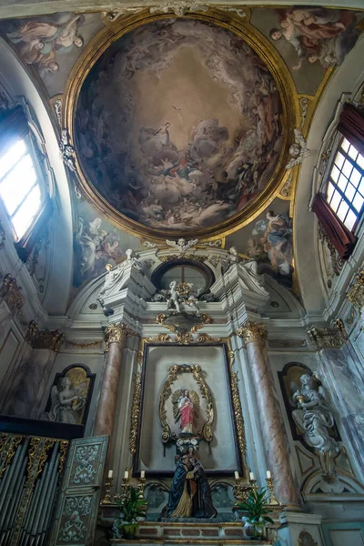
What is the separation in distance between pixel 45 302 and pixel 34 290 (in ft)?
4.05

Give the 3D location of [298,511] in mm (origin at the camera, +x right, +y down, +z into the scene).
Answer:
(2330, 4759, 7055)

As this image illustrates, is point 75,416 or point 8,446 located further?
point 75,416

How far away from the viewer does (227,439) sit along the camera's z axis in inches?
347

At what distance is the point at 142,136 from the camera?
13789 mm

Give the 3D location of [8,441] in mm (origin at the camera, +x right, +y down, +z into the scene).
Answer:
(-3045, 2965, 6219)

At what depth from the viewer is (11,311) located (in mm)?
8977

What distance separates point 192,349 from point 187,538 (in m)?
5.28

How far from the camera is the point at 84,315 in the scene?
11727 millimetres

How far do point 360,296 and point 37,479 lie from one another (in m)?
8.02

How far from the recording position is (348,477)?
8.17m

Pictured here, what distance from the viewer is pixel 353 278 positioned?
9.24m

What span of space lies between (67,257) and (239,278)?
5.99 m

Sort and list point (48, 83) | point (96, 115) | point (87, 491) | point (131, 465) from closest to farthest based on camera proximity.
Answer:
point (87, 491) < point (131, 465) < point (48, 83) < point (96, 115)

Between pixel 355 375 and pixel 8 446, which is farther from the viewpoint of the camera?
pixel 355 375

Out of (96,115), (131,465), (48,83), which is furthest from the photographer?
(96,115)

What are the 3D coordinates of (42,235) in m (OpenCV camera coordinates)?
(-4.38, -1.18, 11.09)

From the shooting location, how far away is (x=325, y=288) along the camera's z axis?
11.5m

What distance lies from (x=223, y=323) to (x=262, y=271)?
2.97 m

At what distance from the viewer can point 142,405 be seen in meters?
9.27

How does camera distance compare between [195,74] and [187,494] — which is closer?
[187,494]

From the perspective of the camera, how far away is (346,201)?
969cm

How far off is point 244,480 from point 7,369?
6.31 m
